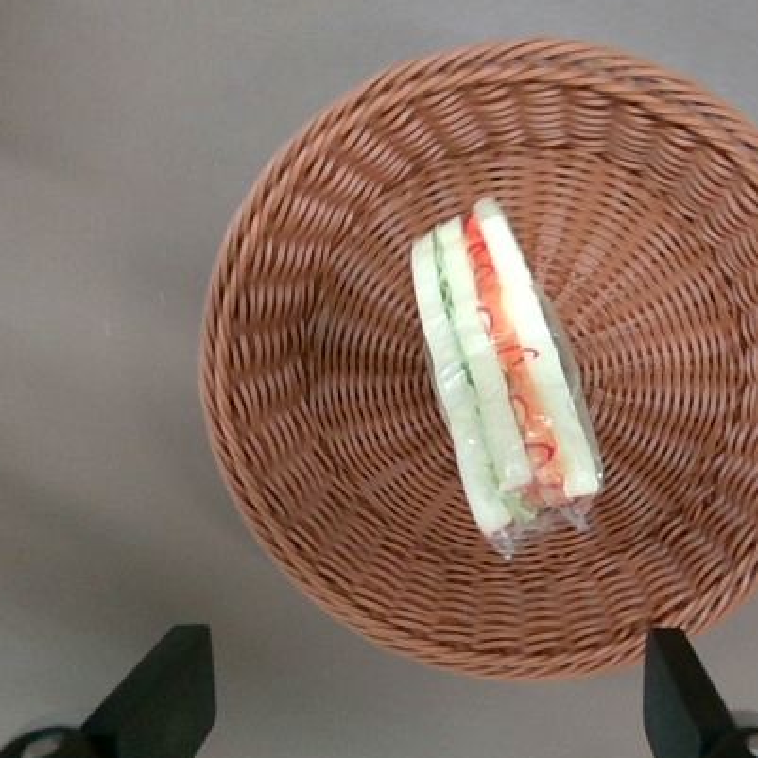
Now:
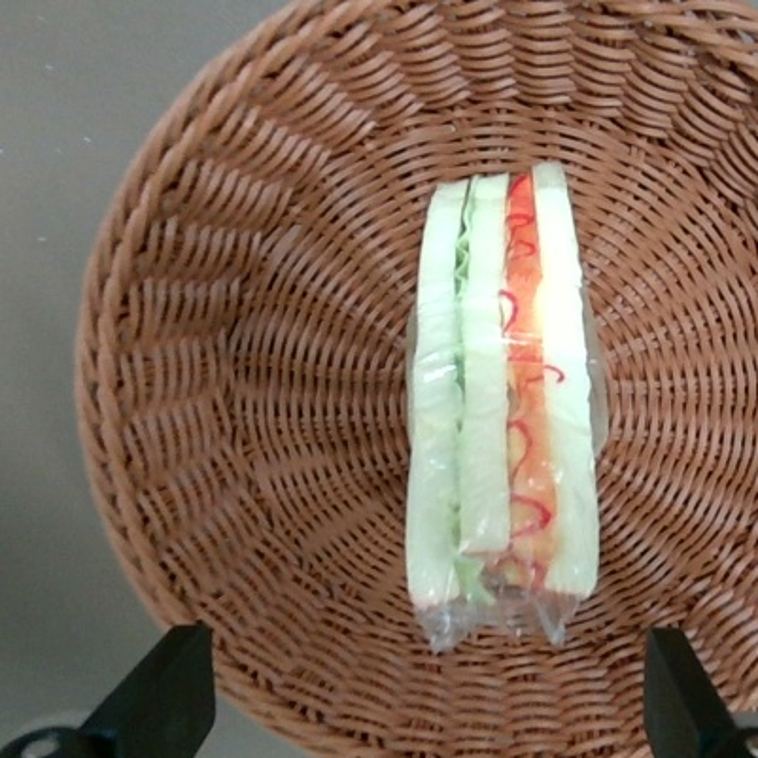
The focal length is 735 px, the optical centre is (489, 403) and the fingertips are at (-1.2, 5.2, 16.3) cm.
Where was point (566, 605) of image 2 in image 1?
[582, 503]
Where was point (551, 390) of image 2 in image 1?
[531, 365]
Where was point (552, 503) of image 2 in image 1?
[552, 441]
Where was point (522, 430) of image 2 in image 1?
[520, 400]
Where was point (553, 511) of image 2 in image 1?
[554, 445]
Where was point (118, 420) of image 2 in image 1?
[237, 438]
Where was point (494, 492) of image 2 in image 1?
[509, 446]
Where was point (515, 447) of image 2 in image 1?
[519, 413]
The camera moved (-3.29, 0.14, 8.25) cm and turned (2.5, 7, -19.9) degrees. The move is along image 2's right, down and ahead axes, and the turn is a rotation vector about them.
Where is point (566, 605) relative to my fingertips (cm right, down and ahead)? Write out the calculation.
Same point in image 1: (582, 503)
Lens distortion: small
Corrected for the turn = (582, 503) rotated by (-2.5, -7, 19.9) degrees = (449, 545)
Disparity in x = 449 - 566 = -117 px
Pixels from centre = 449 - 489 = -40 px
Depth = (focal length × move right - pixels from centre × move ahead) / disparity = (735 × (-3.29) - (-40) × 8.25) / (-117) = (-2418.15 - (-330)) / (-117) = -2088.15 / (-117) = 17.8 cm
Right of the camera = (x - centre x) × depth / focal length = (566 - 489) × 17.8 / 735 = 1.9 cm
Down from the camera = (y - centre y) × depth / focal length = (605 - 403) × 17.8 / 735 = 4.9 cm
From the fingertips = (right, down, depth) - fingertips = (1.9, 4.9, 17.8) - (-1.2, 5.2, 16.3) = (3.1, -0.3, 1.5) cm
Between the fingers? no
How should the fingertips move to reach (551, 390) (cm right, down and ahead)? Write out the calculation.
Same point in image 1: (531, 365)
Lens distortion: small
Corrected for the turn = (531, 365) rotated by (-2.5, -7, 19.9) degrees = (448, 398)
Disparity in x = 448 - 551 = -103 px
Pixels from centre = 448 - 489 = -41 px
Depth = (focal length × move right - pixels from centre × move ahead) / disparity = (735 × (-3.29) - (-41) × 8.25) / (-103) = (-2418.15 - (-338.25)) / (-103) = -2079.9 / (-103) = 20.2 cm
Right of the camera = (x - centre x) × depth / focal length = (551 - 489) × 20.2 / 735 = 1.7 cm
Down from the camera = (y - centre y) × depth / focal length = (390 - 403) × 20.2 / 735 = -0.4 cm
From the fingertips = (right, down, depth) - fingertips = (1.7, -0.4, 20.2) - (-1.2, 5.2, 16.3) = (2.9, -5.6, 3.9) cm
Between the fingers? no
